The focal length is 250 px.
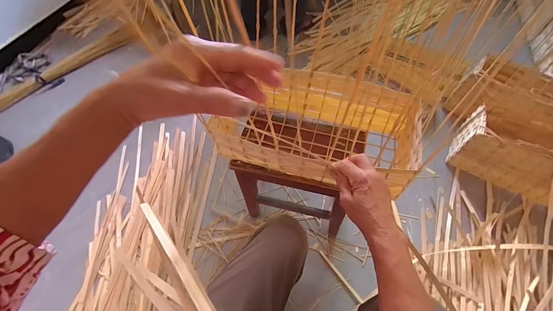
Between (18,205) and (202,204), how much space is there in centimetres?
78.4

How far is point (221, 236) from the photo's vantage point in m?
0.901

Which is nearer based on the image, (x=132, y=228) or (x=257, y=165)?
(x=257, y=165)

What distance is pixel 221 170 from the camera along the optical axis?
1.055m

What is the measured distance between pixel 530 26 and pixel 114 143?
2.184 meters

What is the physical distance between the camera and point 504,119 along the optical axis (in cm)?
97.7

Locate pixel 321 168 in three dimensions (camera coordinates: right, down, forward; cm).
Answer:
(8.7, 2.5, 47.2)

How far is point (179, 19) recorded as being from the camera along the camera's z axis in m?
1.263

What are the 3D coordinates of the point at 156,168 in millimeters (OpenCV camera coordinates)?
(-520, 54, 1072)

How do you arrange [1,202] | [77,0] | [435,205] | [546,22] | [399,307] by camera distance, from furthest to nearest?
[77,0], [546,22], [435,205], [399,307], [1,202]

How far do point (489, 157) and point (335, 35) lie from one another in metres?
1.022

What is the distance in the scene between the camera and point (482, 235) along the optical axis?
0.800 meters

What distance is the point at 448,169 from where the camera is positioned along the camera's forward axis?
39.30 inches

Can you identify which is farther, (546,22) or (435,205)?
(546,22)

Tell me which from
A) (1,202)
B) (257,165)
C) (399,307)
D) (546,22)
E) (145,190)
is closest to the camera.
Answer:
(1,202)

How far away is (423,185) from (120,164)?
50.46 inches

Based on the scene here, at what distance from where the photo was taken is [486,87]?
978mm

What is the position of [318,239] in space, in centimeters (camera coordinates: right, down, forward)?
(14.8, 29.4, 87.2)

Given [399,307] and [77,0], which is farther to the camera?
[77,0]

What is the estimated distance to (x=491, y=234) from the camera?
842 mm

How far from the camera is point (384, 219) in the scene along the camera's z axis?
1.171 ft

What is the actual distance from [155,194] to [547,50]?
2075mm

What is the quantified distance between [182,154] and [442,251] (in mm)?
1048
